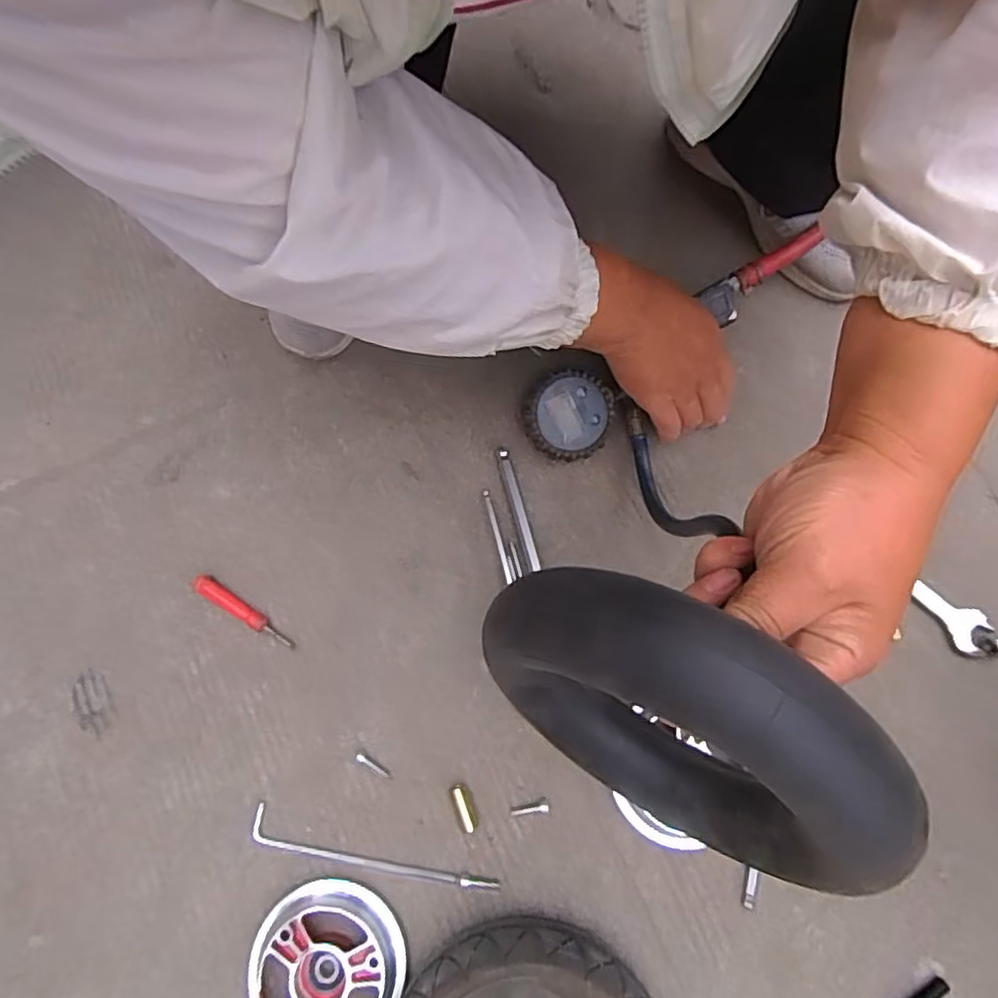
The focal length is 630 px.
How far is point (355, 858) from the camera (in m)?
0.443
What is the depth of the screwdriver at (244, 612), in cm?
48.2
